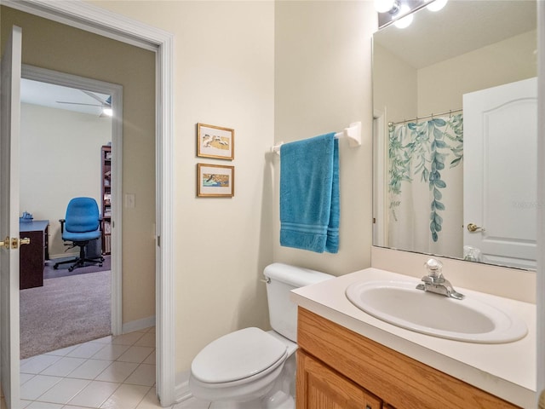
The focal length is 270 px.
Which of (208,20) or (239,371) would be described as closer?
(239,371)

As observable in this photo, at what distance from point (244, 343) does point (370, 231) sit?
0.83m

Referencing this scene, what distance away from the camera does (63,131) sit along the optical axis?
4703mm

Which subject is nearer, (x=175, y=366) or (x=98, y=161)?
(x=175, y=366)

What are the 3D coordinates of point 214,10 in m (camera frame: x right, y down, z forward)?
(-0.35, -1.17, 1.62)

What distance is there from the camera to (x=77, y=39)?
86.4 inches

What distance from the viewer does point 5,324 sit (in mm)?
1416

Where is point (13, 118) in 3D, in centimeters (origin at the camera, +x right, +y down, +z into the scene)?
(-124, -41, 129)

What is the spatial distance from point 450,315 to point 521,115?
0.71 meters

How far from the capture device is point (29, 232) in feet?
10.2

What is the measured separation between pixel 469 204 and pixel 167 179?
139cm

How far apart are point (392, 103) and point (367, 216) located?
1.78 ft

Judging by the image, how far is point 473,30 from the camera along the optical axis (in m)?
1.03

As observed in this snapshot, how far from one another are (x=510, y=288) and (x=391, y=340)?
562 millimetres

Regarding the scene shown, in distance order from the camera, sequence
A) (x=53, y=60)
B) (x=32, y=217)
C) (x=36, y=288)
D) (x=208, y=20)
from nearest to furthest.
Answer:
(x=208, y=20), (x=53, y=60), (x=36, y=288), (x=32, y=217)

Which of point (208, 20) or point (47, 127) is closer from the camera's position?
point (208, 20)

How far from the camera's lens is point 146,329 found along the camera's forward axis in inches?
95.1

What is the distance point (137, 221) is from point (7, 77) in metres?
1.31

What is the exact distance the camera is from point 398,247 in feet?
4.04

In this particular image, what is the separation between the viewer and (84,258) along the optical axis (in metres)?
4.28

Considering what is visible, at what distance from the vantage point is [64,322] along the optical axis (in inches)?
96.0

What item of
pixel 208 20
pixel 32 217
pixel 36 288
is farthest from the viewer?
pixel 32 217

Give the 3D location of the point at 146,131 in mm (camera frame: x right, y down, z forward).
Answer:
(-1134, -658, 2430)
